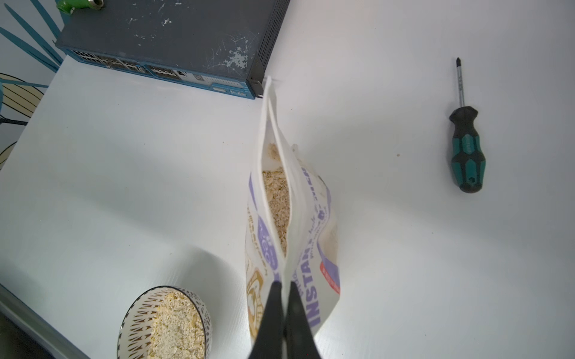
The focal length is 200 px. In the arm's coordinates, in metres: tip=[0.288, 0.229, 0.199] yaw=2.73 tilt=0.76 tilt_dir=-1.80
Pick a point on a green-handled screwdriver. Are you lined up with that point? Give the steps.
Green-handled screwdriver: pixel (468, 160)
Spot straight below the gripper: (308, 258)
Offset right in the picture ≈ 0.191 m
Offset up in the picture ≈ 0.105 m
Picture right, in the arm's axes = (cos(yaw), sin(yaw)) = (cos(2.73), sin(2.73)) = (-0.916, 0.400)
Picture up, in the arm's axes = (-sin(yaw), cos(yaw)) = (-0.400, -0.916)
Move = offset right × picture right + offset up × picture up = 0.191 × (-0.916, 0.400) + 0.105 × (-0.400, -0.916) = (-0.217, -0.020) m
Goal = tip + move = (0.288, 0.229) + (-0.217, -0.020) = (0.071, 0.209) m
Distance to move = √((-0.217)² + (-0.020)²) = 0.218 m
Lined up (within 0.02 m)? 0.218 ≥ 0.02, so no
